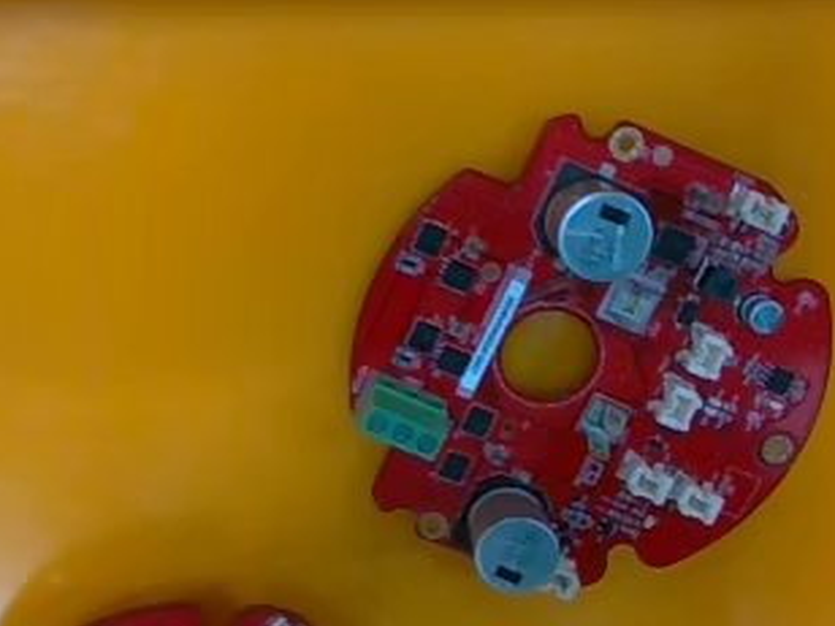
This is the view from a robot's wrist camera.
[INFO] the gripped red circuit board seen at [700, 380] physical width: 9 centimetres.
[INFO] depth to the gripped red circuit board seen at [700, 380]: 20 centimetres.
